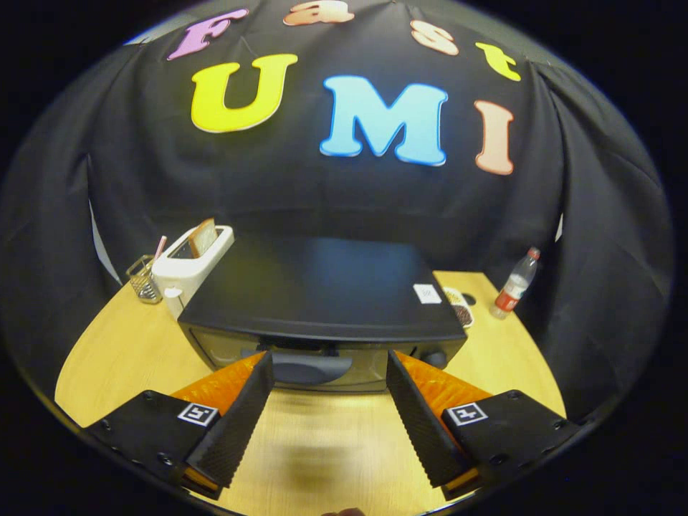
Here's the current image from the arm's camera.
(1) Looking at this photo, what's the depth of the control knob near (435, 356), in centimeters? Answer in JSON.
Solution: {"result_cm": 21.2}
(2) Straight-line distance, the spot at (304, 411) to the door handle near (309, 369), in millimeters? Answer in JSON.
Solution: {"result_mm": 176}
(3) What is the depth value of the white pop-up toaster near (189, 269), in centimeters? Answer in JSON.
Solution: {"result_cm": 29.1}
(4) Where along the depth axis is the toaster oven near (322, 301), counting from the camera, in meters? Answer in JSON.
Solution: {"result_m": 0.244}
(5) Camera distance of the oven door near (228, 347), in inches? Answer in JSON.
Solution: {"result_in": 8.1}
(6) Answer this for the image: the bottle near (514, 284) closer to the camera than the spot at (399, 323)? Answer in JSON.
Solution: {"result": false}
